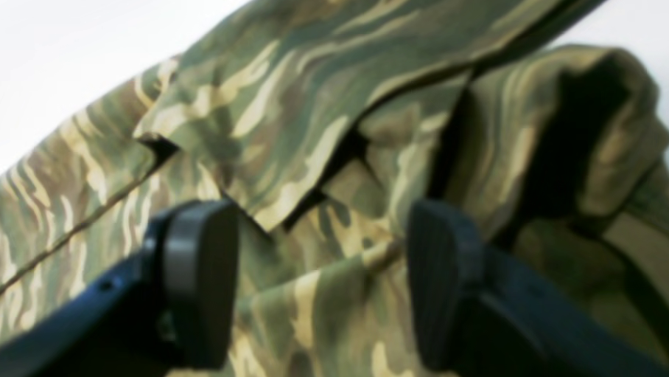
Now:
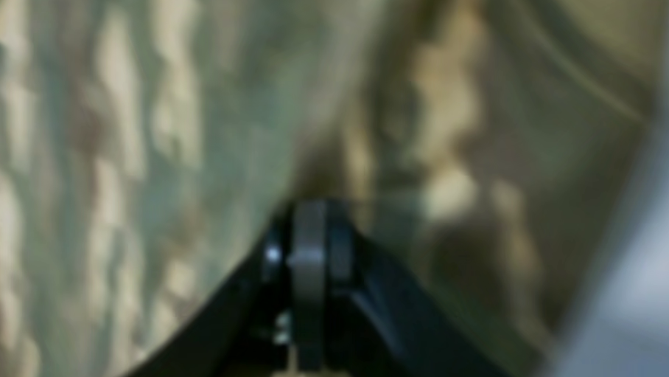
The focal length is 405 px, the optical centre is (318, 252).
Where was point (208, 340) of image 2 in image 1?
on the gripper
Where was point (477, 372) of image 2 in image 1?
on the gripper
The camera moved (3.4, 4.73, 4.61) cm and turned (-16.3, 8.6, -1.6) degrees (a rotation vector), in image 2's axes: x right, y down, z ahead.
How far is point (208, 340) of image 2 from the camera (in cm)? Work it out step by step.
Same point in image 1: it moves with the camera, so can't triangulate
Estimated depth ≈ 7.0 cm
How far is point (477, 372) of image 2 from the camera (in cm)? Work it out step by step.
Same point in image 1: it moves with the camera, so can't triangulate
Estimated depth ≈ 6.2 cm
